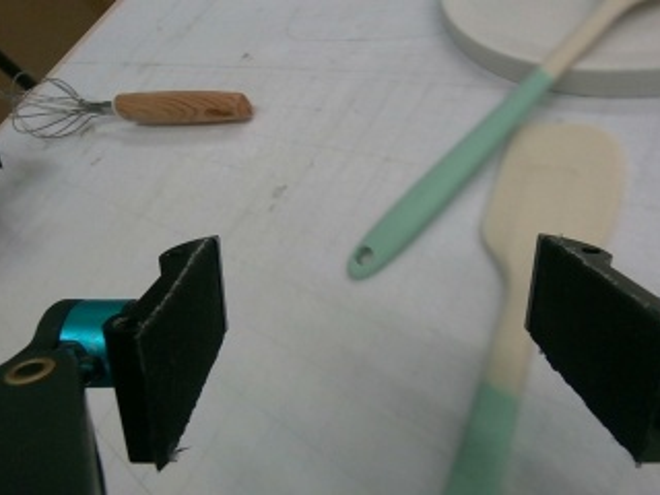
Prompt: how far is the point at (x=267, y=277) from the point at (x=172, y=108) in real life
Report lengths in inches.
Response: roughly 6.1 inches

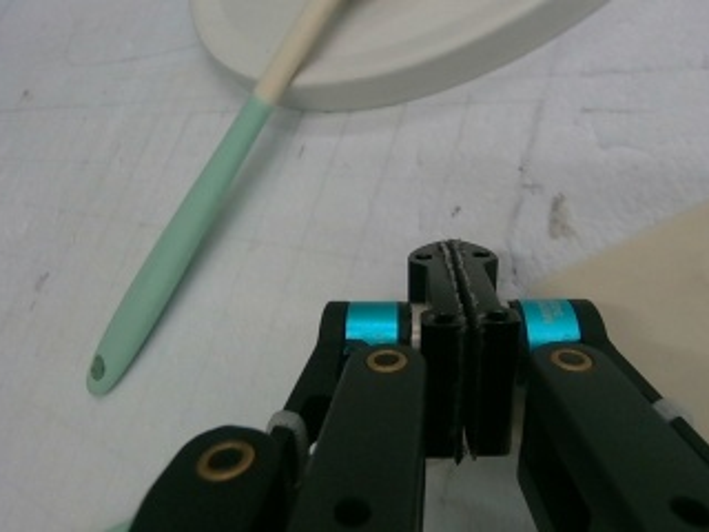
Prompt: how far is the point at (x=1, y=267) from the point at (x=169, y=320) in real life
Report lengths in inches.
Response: roughly 4.8 inches

